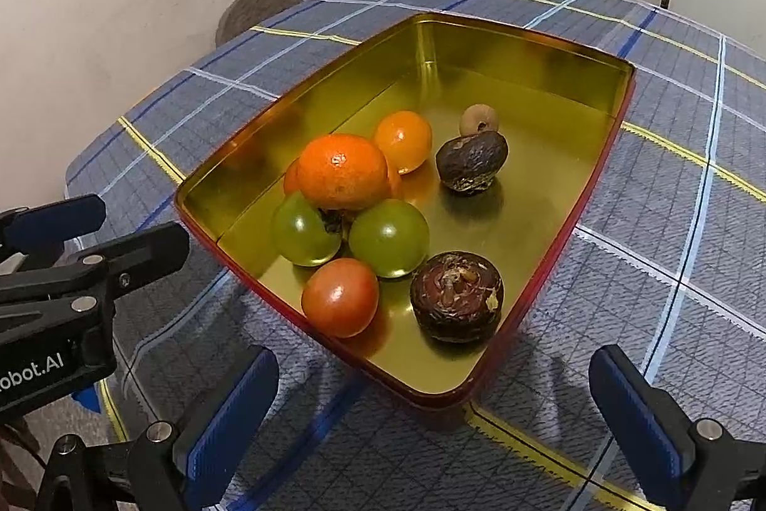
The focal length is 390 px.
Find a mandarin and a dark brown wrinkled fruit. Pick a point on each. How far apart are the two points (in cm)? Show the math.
Mandarin: at (340, 170), depth ~ 14.6 cm
Dark brown wrinkled fruit: at (455, 292), depth ~ 14.9 cm
Gap in the image plane ~ 6.5 cm
Depth gap = 14.9 - 14.6 = 0.3 cm
Total distance = sqrt(gap in the image plane**2 + depth gap**2) = sqrt(6.5**2 + 0.3**2) = 6.5 cm
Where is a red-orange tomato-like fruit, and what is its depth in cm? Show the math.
Position in the image: (340, 297)
Opposite edges: (309, 278), (373, 316)
Apparent size = sqrt((373 - 309)**2 + (316 - 278)**2) = 74 px
Actual size ~ 3.0 cm
Distance = focal length * actual size / apparent size = 390 * 3.0 / 74 = 15.8 cm
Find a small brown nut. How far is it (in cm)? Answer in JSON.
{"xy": [479, 116], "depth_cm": 21.8}
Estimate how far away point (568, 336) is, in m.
0.158
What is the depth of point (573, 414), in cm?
13.7
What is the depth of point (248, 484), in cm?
12.6
